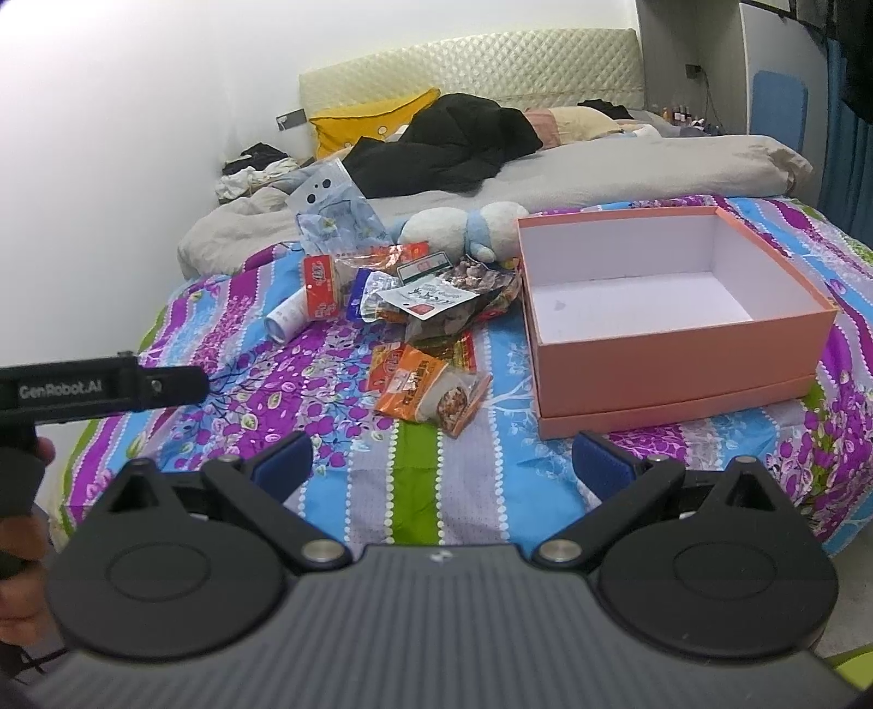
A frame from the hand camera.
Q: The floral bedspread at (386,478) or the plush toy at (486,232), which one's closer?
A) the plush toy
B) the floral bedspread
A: B
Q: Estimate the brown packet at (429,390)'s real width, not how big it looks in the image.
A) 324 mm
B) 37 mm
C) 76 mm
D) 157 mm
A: C
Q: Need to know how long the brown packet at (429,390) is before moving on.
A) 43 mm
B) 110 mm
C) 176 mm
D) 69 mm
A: B
